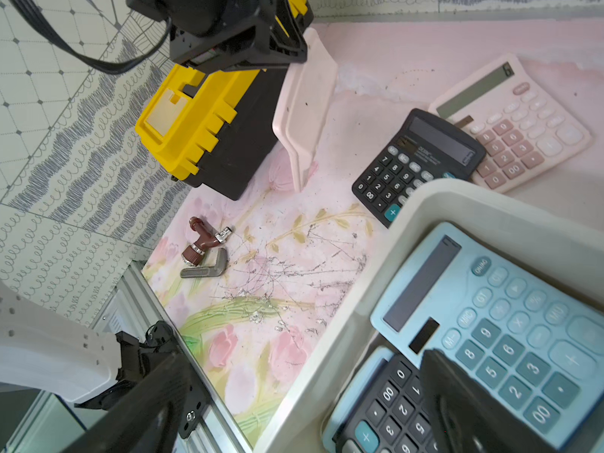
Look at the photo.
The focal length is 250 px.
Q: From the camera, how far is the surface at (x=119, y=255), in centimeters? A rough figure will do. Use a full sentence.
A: Relative to the camera, the surface at (x=119, y=255) sits at a depth of 62 centimeters.
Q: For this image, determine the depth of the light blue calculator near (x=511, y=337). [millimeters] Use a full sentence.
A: The distance between the lens and the light blue calculator near (x=511, y=337) is 204 millimeters.
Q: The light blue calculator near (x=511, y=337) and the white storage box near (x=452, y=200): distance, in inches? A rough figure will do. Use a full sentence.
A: The actual distance between the light blue calculator near (x=511, y=337) and the white storage box near (x=452, y=200) is close to 4 inches.
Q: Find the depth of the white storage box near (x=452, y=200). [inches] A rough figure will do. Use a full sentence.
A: Measured from the camera, the white storage box near (x=452, y=200) is 8 inches away.
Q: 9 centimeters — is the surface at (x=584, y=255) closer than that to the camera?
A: No.
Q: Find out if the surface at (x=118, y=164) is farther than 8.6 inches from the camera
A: Yes.
